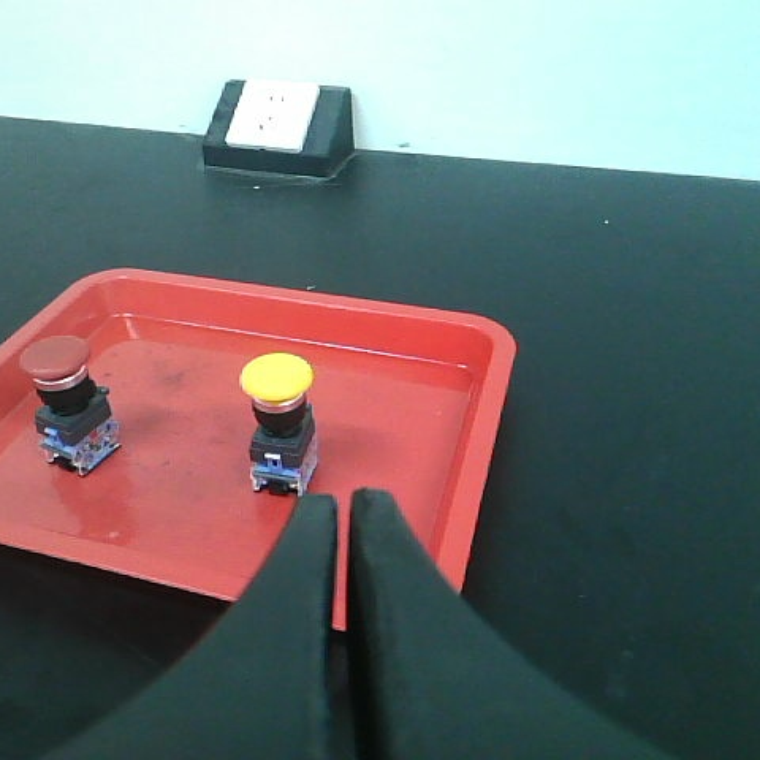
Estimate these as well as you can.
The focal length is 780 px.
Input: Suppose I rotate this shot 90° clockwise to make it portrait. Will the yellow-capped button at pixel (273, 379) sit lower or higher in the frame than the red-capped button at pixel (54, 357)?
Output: lower
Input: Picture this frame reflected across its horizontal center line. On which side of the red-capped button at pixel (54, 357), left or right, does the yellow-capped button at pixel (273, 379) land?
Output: right
